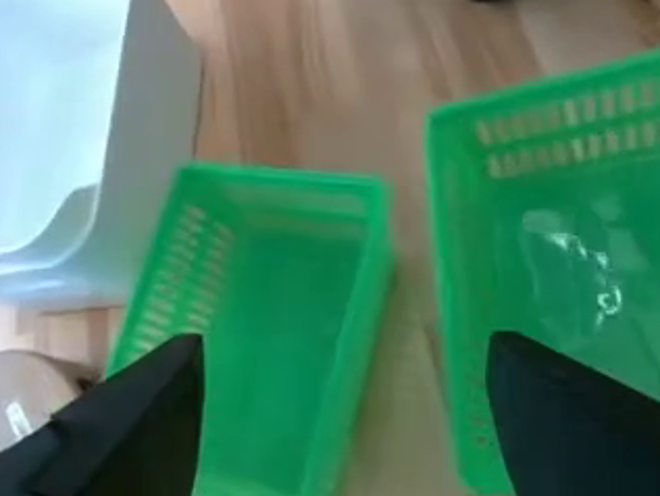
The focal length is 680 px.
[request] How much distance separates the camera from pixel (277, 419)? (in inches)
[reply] 12.8 in
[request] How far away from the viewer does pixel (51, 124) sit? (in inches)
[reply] 18.3 in
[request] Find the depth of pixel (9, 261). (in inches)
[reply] 12.2 in
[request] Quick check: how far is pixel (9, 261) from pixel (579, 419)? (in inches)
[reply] 11.5 in
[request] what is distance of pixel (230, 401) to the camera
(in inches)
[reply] 13.3 in
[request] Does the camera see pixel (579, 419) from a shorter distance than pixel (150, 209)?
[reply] Yes
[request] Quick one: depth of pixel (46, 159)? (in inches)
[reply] 17.9 in
